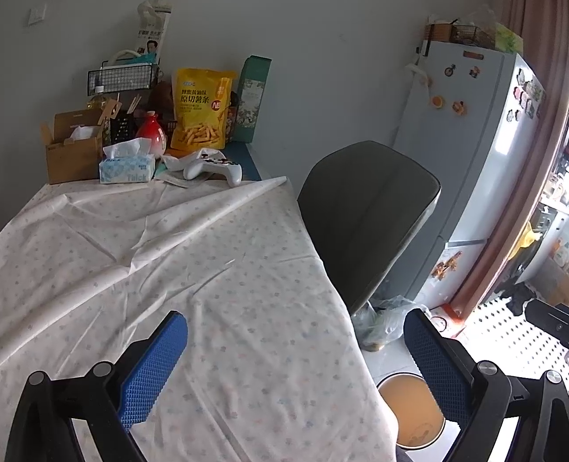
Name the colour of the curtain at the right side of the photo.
dusty pink
Please tell me the depth of the cardboard box at (73, 148) as seen from the camera. (Unit: centimetres)
The camera is 50.6 cm from the cardboard box at (73, 148).
From where this photo was taken, how far away is the white patterned tablecloth at (161, 272) (centimetres)?
The depth is 38.3 cm.
Which of the two, the yellow snack bag at (202, 108) or the point at (116, 379), is further from the camera?
The yellow snack bag at (202, 108) is more distant.
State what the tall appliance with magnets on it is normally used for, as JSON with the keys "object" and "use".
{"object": "refrigerator", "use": "keeping food and drinks cold"}
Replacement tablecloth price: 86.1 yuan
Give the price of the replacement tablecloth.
86.1 yuan
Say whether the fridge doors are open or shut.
shut
